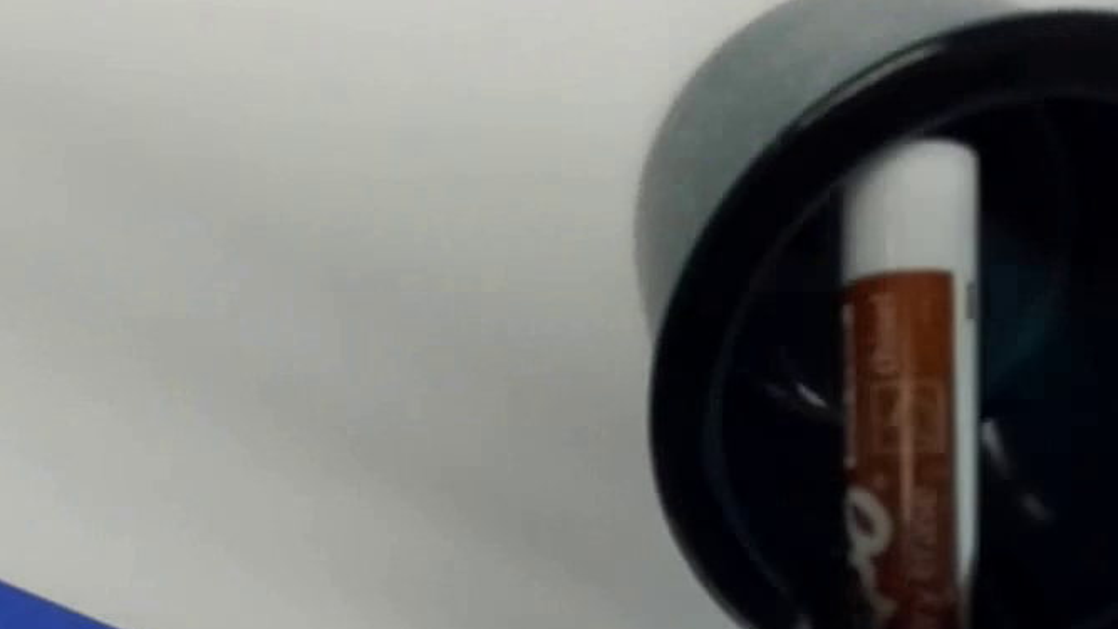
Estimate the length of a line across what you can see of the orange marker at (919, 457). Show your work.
True size ≈ 1.6 cm
Edge pixels: (847, 457), (974, 457)
Apparent size = 974 - 847 = 127 px
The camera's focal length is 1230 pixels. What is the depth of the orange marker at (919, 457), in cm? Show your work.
Distance = focal length * true size / apparent size = 1230 * 1.6 / 127 = 15.5 cm
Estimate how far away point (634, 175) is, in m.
0.24
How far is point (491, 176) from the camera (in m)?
0.24
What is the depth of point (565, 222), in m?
0.24
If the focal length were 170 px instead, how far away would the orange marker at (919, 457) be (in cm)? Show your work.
Distance = focal length * true size / apparent size = 170 * 1.6 / 127 = 2.1 cm
